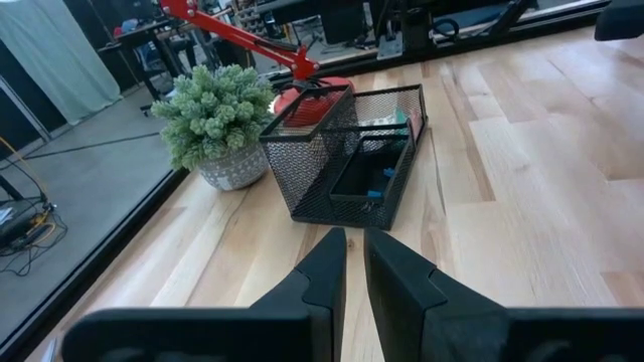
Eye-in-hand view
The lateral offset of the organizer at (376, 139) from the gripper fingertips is 4.9 centimeters right.
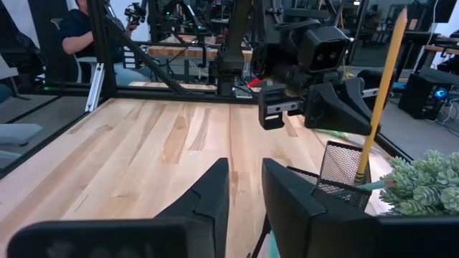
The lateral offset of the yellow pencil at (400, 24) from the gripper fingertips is 12.8 centimeters right.
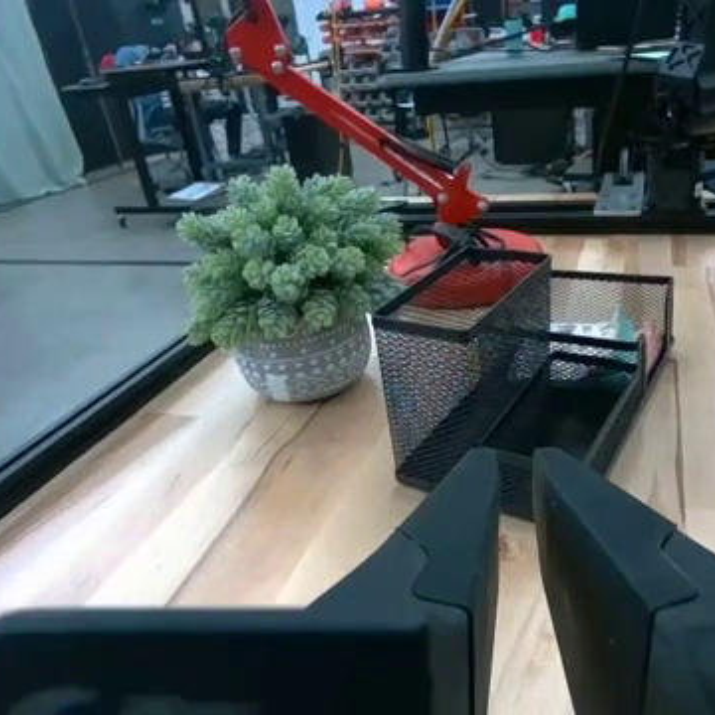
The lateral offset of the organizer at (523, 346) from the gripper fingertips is 2.6 centimeters right.
